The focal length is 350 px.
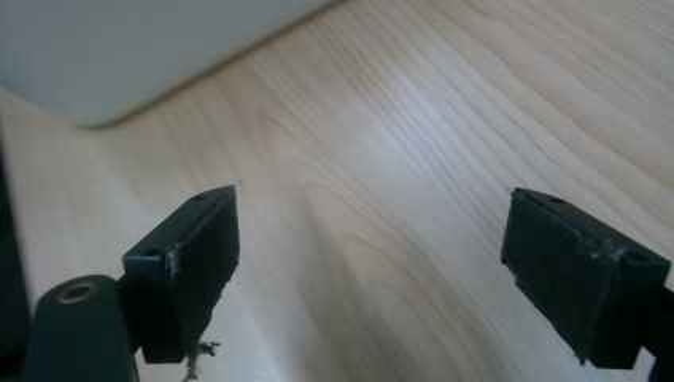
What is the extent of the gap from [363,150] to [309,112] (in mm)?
35

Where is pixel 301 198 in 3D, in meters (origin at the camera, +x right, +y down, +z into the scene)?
(-0.015, 0.003, 0.152)

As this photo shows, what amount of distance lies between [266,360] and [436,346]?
0.06 m

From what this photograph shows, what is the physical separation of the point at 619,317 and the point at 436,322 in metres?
0.07

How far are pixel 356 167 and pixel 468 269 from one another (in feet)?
0.20

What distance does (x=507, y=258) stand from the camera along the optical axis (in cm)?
9.3

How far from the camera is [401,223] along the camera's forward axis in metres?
0.14

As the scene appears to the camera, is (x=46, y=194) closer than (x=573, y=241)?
No

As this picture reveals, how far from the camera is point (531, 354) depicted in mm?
118

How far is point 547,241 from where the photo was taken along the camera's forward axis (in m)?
0.08

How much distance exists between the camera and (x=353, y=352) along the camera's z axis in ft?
0.41

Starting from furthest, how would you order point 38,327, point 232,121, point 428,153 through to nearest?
point 232,121 → point 428,153 → point 38,327

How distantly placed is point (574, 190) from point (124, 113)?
0.21 m

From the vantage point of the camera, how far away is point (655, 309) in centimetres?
6.2

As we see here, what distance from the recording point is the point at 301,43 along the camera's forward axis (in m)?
0.19

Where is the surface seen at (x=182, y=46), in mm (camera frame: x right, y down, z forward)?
(-76, -71, 169)

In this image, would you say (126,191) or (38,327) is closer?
(38,327)

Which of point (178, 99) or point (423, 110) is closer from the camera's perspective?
point (423, 110)

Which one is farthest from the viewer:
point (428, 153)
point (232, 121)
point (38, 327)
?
point (232, 121)

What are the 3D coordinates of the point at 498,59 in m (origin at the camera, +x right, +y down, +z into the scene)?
(0.080, -0.065, 0.170)

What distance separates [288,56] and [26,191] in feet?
0.49

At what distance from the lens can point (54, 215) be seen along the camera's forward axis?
0.538 feet

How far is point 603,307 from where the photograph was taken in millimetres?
63
